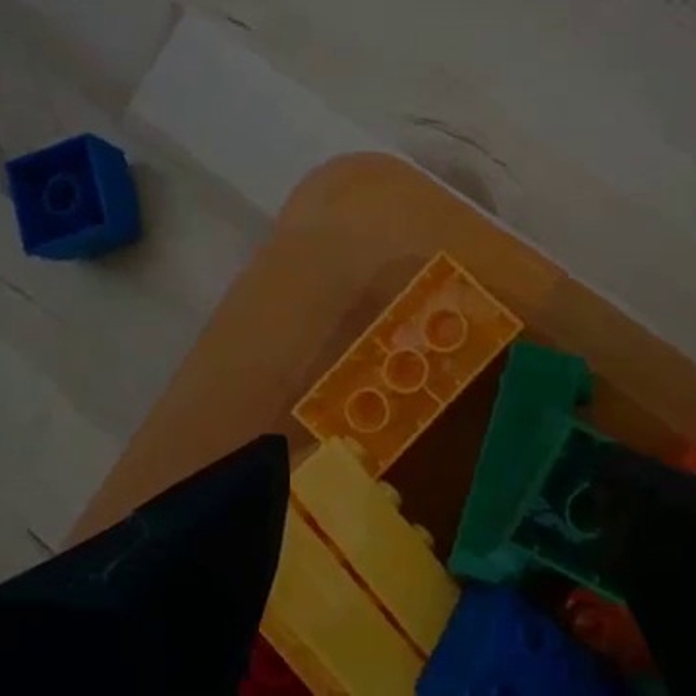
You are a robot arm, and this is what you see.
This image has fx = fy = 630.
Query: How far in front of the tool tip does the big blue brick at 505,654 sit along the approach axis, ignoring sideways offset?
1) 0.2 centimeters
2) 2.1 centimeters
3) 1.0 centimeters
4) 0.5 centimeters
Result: 2
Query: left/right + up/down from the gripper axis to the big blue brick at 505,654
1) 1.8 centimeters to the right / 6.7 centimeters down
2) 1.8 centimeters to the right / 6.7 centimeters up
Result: 1
